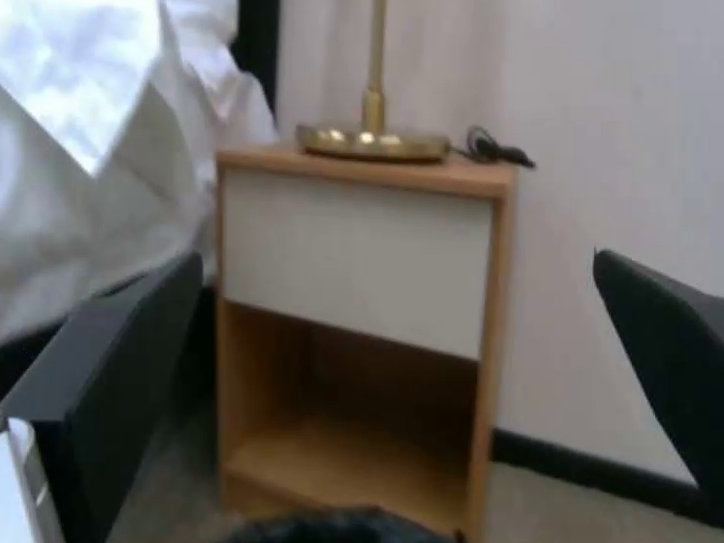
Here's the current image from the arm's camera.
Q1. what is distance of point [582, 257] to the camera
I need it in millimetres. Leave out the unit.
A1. 820

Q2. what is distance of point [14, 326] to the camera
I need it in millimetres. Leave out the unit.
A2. 441

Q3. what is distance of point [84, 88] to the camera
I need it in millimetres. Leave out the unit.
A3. 394

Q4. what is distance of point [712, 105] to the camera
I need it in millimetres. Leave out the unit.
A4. 717

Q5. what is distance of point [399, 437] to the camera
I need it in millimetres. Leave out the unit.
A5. 830

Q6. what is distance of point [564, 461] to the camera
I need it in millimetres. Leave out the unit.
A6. 882

